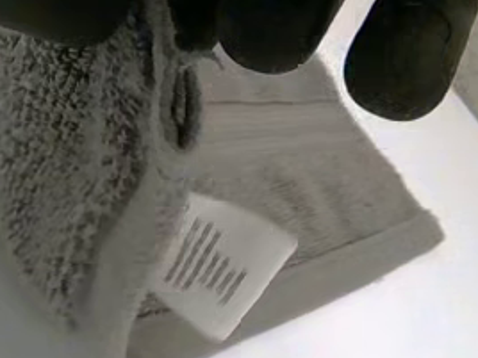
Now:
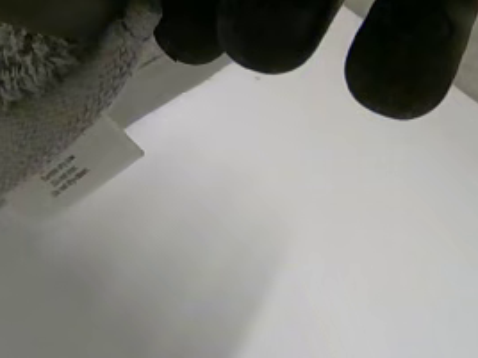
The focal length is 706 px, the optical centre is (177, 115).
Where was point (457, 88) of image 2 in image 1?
out of view
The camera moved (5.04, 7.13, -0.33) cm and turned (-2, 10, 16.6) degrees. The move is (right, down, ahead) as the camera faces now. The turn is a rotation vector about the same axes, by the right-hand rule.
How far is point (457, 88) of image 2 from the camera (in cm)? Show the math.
Match in image 1: out of view, so can't triangulate
Depth ≈ 65.4 cm
